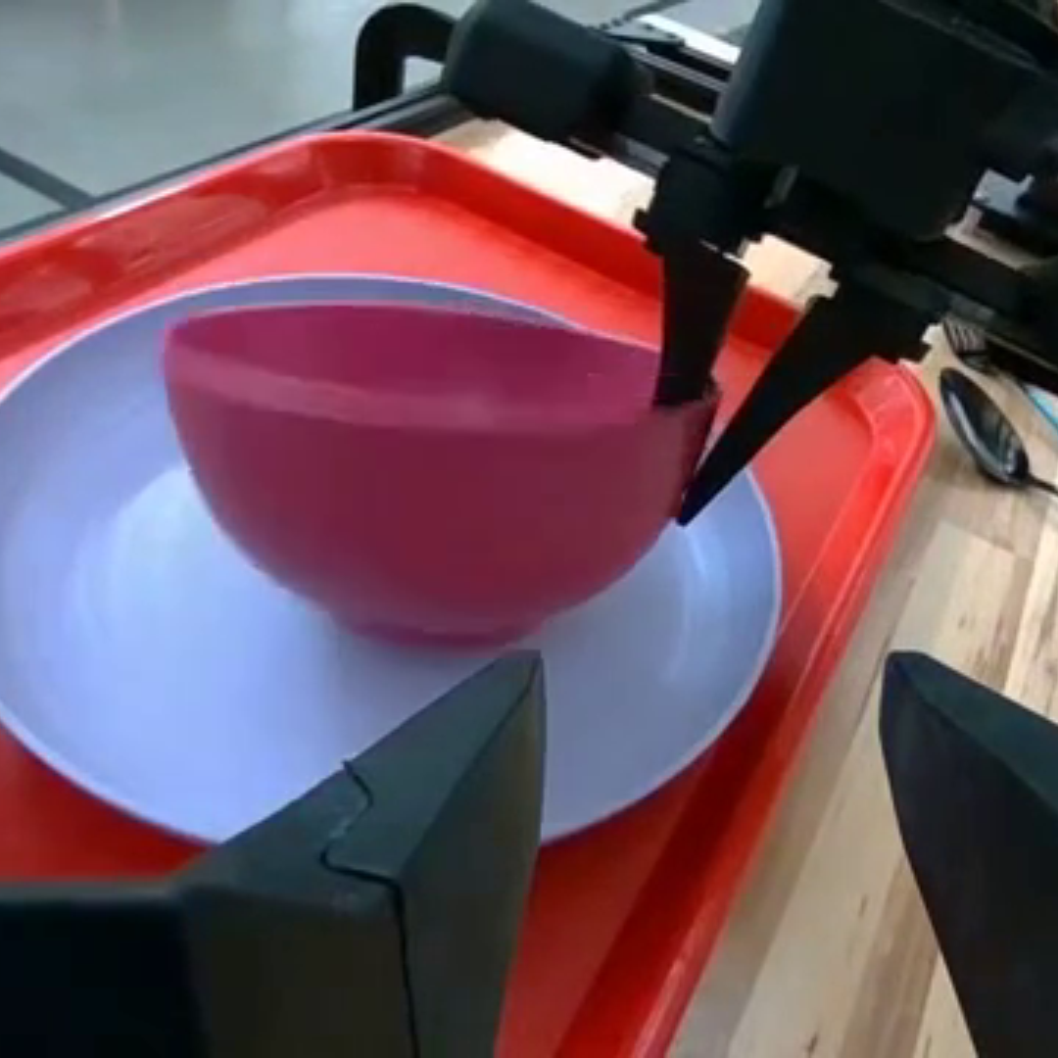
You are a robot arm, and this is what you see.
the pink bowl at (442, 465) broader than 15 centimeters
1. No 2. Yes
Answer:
1
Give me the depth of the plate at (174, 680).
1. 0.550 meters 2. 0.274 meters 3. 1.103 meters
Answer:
2
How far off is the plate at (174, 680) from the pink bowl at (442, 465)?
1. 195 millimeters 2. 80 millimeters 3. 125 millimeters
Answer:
3
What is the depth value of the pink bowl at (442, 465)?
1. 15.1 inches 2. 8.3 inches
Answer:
2
